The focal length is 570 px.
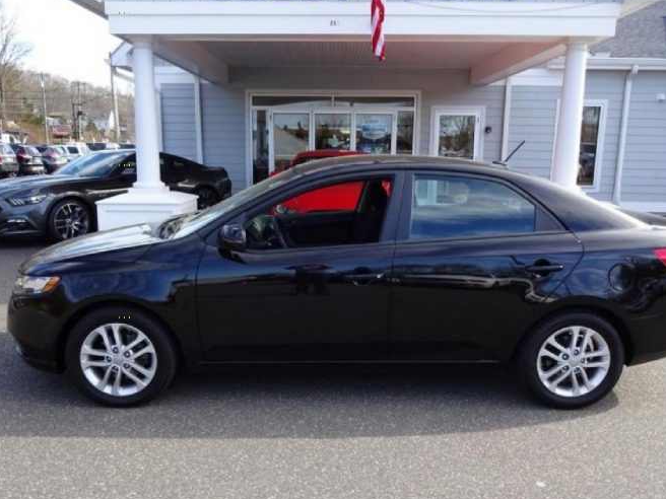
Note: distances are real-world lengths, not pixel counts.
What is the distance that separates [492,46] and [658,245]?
7.33m

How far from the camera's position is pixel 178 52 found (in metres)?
9.47

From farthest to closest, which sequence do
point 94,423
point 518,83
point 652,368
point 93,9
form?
point 518,83 → point 93,9 → point 652,368 → point 94,423

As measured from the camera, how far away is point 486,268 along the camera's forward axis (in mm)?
3557

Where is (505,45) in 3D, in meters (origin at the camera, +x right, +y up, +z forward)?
(3.02, 3.59, 10.13)

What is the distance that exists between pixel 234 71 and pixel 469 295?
10.9 meters

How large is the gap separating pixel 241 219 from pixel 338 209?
1343mm

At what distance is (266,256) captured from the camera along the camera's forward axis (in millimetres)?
3532

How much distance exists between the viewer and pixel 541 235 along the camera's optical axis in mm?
3646

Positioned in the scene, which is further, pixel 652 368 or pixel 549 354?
pixel 652 368

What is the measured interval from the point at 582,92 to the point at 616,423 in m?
5.76

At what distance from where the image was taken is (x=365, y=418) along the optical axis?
3507 mm

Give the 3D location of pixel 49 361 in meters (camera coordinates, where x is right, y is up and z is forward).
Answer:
(-1.81, -0.71, 3.56)

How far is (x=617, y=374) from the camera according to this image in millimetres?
3662

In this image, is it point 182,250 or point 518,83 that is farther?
point 518,83

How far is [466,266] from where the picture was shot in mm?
3557

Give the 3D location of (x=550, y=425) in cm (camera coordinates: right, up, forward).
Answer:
(134, -108, 348)

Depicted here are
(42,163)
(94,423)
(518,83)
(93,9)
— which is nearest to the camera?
(94,423)

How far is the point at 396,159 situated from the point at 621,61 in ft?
36.5

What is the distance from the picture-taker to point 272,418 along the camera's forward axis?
3.48 meters

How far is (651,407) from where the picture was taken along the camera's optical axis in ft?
12.2

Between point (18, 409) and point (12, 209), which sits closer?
point (18, 409)

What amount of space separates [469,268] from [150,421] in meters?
2.18
